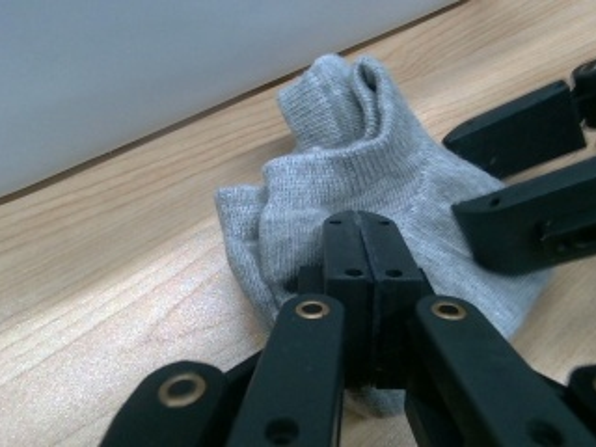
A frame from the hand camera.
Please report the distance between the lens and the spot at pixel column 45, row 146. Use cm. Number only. 12.5
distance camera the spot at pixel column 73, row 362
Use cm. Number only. 10.4
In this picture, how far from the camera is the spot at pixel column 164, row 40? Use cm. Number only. 12.4
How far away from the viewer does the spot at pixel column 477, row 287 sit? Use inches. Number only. 3.7
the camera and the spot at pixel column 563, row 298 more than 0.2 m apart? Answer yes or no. No.
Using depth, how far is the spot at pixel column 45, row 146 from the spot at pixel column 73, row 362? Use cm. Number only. 6.5
